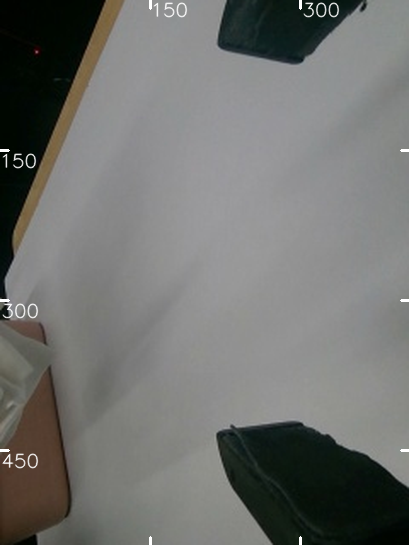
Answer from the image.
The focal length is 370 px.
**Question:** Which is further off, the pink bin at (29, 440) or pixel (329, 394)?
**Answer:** pink bin at (29, 440)

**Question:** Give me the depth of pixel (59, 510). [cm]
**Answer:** 39.7

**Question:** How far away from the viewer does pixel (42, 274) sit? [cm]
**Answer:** 51.2

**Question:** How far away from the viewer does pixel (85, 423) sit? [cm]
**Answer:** 38.7

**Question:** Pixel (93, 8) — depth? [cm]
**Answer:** 156.5

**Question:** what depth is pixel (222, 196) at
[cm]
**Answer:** 24.3

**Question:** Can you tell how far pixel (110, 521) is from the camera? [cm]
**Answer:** 34.1

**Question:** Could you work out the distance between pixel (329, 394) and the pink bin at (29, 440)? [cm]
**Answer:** 36.8

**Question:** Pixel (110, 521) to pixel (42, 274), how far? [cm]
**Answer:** 31.7

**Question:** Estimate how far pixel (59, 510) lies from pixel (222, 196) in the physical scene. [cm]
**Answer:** 38.4

